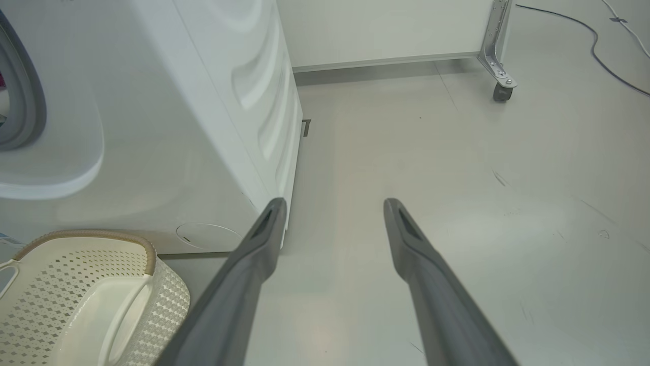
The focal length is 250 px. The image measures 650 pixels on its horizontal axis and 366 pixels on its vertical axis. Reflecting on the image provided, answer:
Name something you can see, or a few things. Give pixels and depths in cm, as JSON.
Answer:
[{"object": "washing machine", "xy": [152, 127], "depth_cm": 26.3}]

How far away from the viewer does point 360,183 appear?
61.5 cm

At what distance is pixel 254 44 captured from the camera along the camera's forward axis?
416 millimetres

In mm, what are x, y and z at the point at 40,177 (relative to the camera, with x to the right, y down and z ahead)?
(-417, -33, 353)

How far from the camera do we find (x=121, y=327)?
1.031 feet

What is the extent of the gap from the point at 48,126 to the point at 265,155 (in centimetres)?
27.5

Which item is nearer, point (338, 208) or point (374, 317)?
point (374, 317)

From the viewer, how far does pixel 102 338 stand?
447mm

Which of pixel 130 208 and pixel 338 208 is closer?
pixel 130 208

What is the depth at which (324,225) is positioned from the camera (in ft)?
1.811

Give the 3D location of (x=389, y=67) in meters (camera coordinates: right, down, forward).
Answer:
(0.268, -0.516, 0.955)

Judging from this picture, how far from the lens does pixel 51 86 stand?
0.803 feet

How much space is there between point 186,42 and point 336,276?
0.412 metres

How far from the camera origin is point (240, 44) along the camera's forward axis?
1.181 ft

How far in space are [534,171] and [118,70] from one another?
76.5 centimetres

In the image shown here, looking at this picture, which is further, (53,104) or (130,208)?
(130,208)

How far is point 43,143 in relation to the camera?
1.001ft

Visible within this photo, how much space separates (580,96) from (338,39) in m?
0.766
